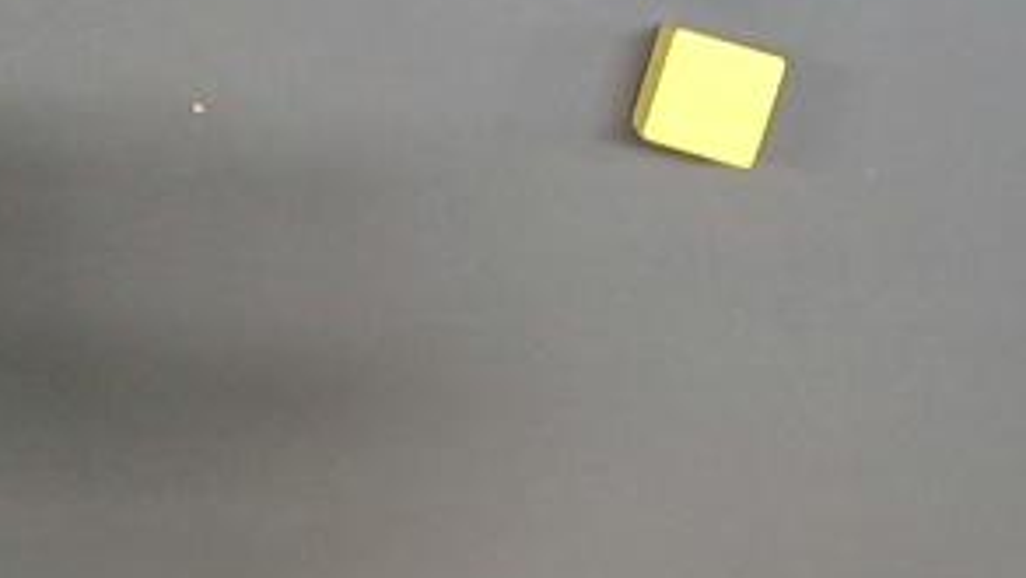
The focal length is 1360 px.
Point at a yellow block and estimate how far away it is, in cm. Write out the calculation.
Pixel: (709, 99)
Edge pixels: (643, 79), (771, 115)
Apparent size = sqrt((771 - 643)^2 + (115 - 79)^2) = 133 px
Physical size: about 5.7 cm
Depth = focal length * physical size / apparent size = 1360 * 5.7 / 133 = 58.3 cm
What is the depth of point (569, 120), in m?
0.628
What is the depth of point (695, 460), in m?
0.666
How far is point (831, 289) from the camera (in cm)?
64.5
